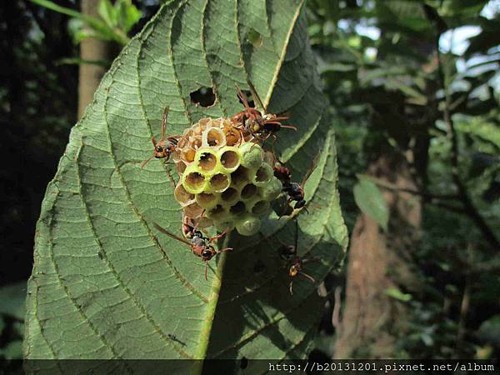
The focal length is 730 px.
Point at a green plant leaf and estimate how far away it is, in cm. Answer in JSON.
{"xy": [372, 201], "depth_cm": 72.2}
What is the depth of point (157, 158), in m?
0.46
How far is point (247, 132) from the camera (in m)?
0.45
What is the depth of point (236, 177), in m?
0.45
